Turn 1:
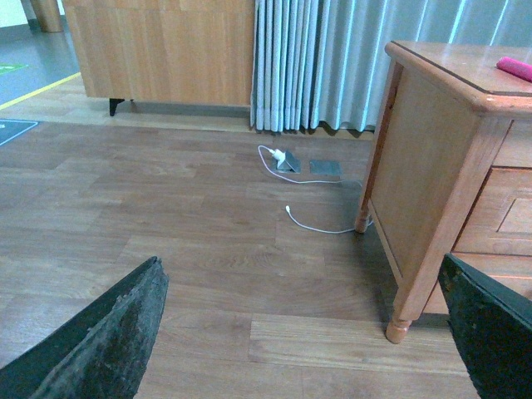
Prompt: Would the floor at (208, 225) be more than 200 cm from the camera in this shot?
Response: No.

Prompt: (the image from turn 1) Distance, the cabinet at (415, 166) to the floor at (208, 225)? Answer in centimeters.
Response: 61.5 cm.

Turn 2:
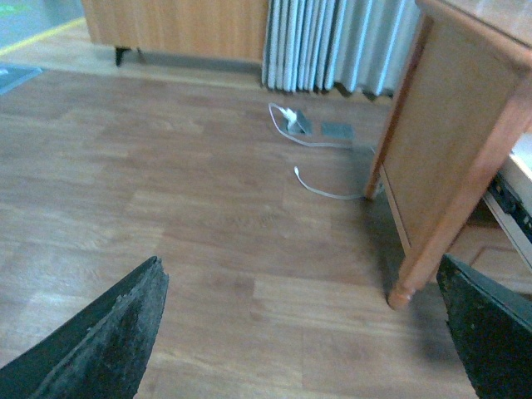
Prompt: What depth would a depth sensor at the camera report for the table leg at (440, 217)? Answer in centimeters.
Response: 50.9 cm.

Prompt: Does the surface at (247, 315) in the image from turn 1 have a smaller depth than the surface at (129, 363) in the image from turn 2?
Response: No.

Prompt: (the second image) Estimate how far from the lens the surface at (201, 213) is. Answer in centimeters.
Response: 88.9 cm.

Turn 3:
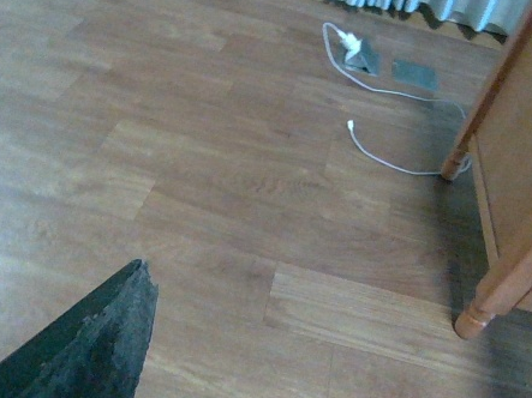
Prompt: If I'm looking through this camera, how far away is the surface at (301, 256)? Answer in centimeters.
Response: 78.8 cm.

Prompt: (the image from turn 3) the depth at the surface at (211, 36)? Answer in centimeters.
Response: 122.6 cm.

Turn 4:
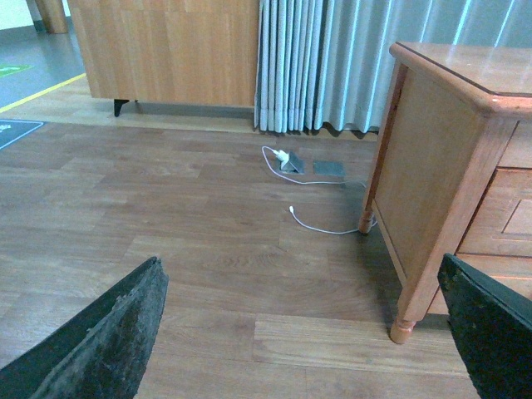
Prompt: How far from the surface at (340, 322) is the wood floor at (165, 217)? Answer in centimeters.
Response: 60.1 cm.

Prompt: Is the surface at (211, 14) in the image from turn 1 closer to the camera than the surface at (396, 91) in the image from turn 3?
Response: No.

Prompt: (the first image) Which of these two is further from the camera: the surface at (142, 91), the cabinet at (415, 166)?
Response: The surface at (142, 91).

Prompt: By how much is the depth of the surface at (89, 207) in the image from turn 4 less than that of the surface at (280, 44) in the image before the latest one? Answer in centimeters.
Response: 21.9 cm.

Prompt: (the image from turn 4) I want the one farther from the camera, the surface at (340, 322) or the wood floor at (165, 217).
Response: The wood floor at (165, 217).

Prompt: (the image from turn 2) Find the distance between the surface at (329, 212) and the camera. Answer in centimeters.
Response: 93.0 cm.

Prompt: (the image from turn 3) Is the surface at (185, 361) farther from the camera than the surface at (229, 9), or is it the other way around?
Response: The surface at (229, 9).

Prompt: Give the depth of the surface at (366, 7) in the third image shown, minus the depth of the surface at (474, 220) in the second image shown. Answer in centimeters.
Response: 101.7 cm.

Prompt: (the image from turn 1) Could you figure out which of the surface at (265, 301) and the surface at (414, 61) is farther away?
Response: The surface at (265, 301).

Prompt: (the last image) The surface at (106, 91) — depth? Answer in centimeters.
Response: 164.7 cm.

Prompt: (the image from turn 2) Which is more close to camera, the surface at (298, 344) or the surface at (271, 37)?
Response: The surface at (298, 344).

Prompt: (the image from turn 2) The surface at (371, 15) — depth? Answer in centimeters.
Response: 134.3 cm.

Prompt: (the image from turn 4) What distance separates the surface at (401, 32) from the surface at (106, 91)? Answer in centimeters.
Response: 139.6 cm.

